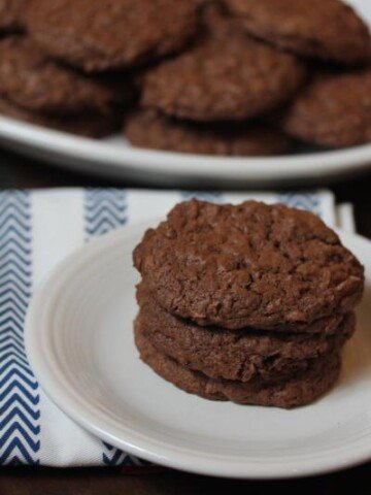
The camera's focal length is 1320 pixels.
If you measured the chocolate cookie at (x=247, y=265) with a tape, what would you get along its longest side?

75mm

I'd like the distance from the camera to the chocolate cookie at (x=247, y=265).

429mm

